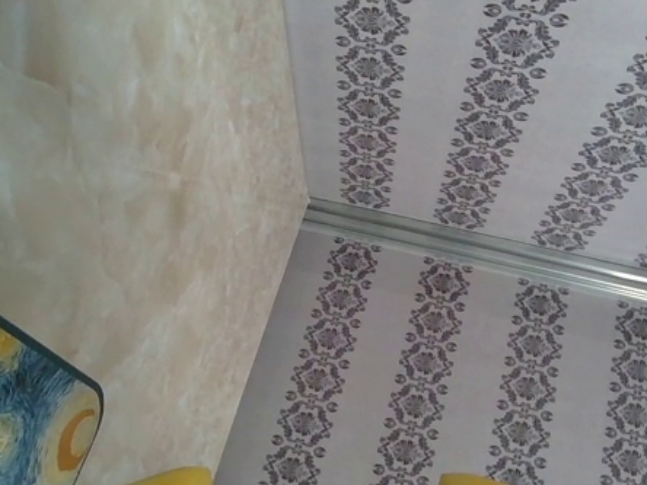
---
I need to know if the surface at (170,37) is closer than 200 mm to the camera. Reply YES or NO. NO.
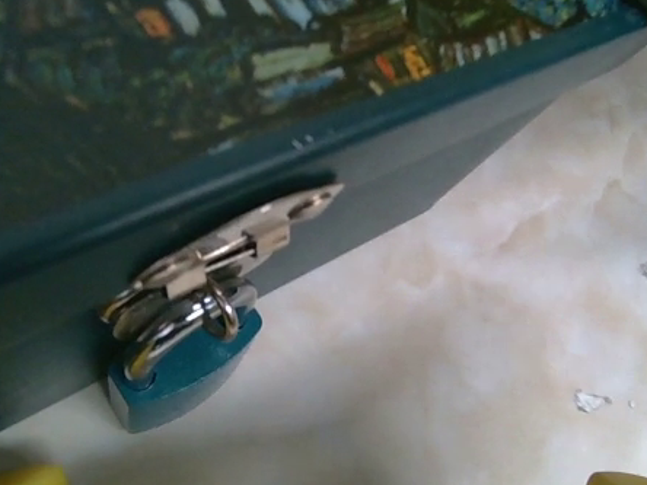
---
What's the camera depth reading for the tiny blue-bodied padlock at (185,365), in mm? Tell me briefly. Maybe 86 mm.
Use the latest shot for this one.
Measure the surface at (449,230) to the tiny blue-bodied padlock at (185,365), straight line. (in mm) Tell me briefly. The distance is about 83 mm.
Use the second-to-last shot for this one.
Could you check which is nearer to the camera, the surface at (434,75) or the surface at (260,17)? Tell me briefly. The surface at (260,17), I think.
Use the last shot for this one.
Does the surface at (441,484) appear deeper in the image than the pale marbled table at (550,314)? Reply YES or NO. NO.
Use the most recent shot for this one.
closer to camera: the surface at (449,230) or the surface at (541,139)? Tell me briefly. Should be the surface at (449,230).
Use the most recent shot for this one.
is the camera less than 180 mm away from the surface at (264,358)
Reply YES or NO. YES.
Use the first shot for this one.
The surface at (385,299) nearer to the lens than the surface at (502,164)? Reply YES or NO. NO.
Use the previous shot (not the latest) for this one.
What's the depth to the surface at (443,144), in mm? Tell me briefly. Close to 673 mm.
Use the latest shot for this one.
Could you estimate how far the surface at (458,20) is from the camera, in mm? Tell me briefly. It's roughly 64 mm from the lens.
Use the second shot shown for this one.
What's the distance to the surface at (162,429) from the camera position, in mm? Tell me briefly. Somewhere near 104 mm.
